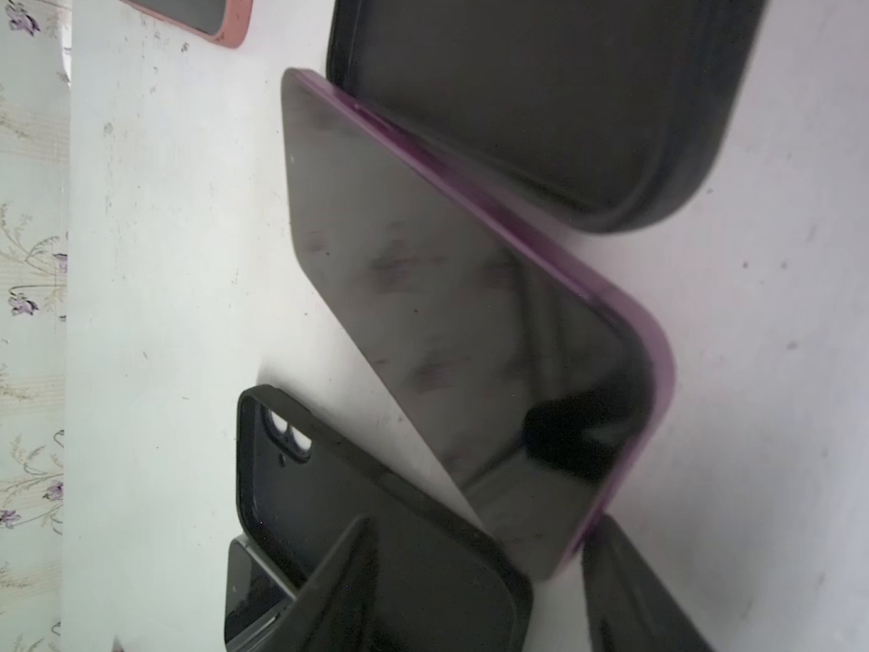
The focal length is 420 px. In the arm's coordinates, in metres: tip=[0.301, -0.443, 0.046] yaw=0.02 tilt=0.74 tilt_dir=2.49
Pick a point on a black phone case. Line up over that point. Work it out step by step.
Black phone case: pixel (455, 597)
Where the gripper would land: (551, 480)
Offset right in the image: about -0.032 m
Offset up in the image: about -0.043 m
Image right, in the arm's axes = (cos(yaw), sin(yaw)) = (cos(0.02), sin(0.02)) = (1.000, 0.020)
Image up, in the arm's axes = (-sin(yaw), cos(yaw)) = (-0.020, 1.000)
Move = offset right * image right + offset up * image up = -0.032 * (1.000, 0.020) + (-0.043) * (-0.020, 1.000) = (-0.031, -0.044) m
Target = tip + move = (0.301, -0.443) + (-0.031, -0.044) = (0.270, -0.487) m
Length of the move = sqrt((-0.031)^2 + (-0.044)^2) = 0.054 m
Lined up before the move (within 0.02 m)? 0.054 >= 0.02, so no
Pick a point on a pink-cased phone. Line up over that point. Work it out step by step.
Pink-cased phone: pixel (237, 12)
Where the gripper would land: (551, 480)
Offset right in the image: about -0.150 m
Offset up in the image: about 0.168 m
Image right, in the arm's axes = (cos(yaw), sin(yaw)) = (cos(0.02), sin(0.02)) = (1.000, 0.020)
Image up, in the arm's axes = (-sin(yaw), cos(yaw)) = (-0.020, 1.000)
Move = offset right * image right + offset up * image up = -0.150 * (1.000, 0.020) + 0.168 * (-0.020, 1.000) = (-0.153, 0.165) m
Target = tip + move = (0.301, -0.443) + (-0.153, 0.165) = (0.148, -0.278) m
Length of the move = sqrt((-0.153)^2 + 0.165^2) = 0.225 m
Lined up before the move (within 0.02 m)? 0.225 >= 0.02, so no
